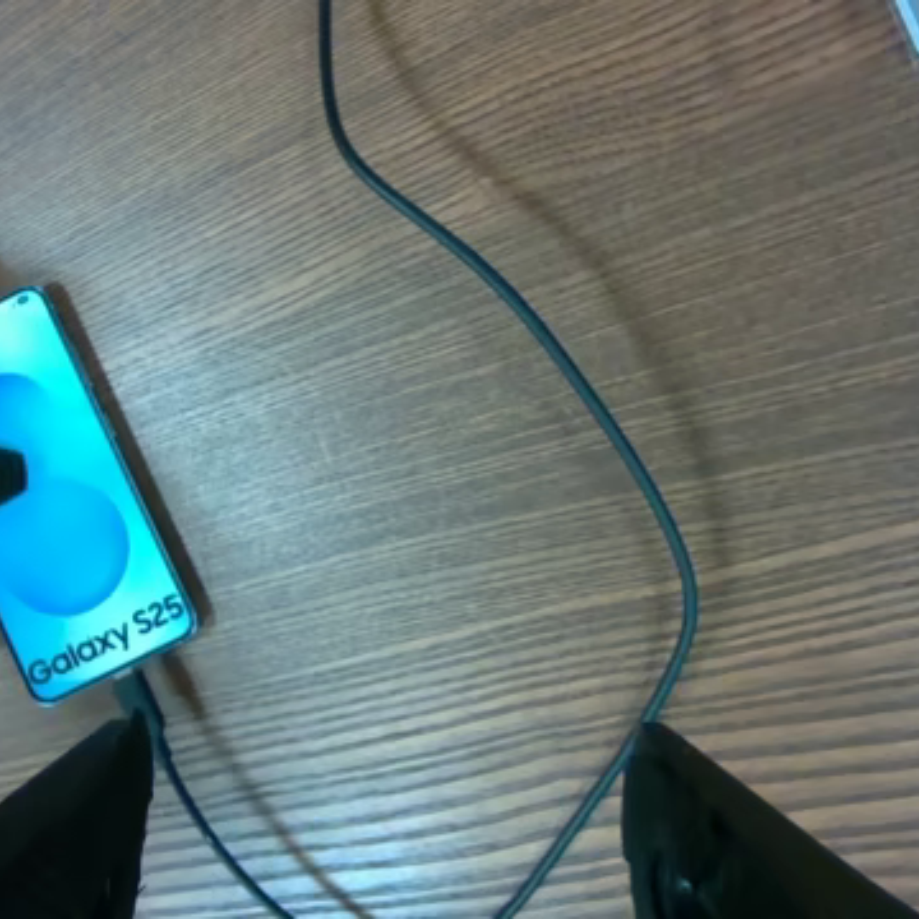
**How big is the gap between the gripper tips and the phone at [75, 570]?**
It's 24.0 cm.

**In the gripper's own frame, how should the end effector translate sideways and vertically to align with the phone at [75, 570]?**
It's 11.7 cm to the left and 9.4 cm down in the gripper's frame.

